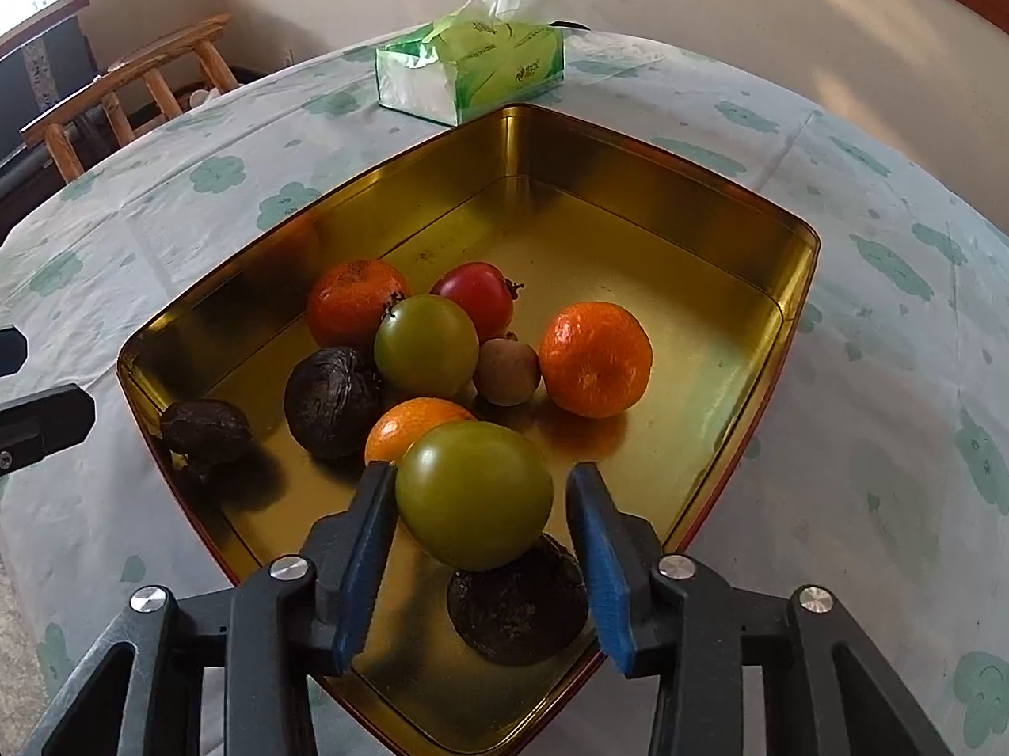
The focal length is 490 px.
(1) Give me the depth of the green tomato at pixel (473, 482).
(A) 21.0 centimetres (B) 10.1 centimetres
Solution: (B) 10.1 centimetres
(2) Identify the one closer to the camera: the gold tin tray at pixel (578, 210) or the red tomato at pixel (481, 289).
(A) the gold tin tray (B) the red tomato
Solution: (B) the red tomato
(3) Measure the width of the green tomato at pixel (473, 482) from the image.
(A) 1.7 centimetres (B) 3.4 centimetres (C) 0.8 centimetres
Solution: (B) 3.4 centimetres
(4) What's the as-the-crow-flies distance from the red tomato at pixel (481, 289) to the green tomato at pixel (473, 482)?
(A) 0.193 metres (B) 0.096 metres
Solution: (B) 0.096 metres
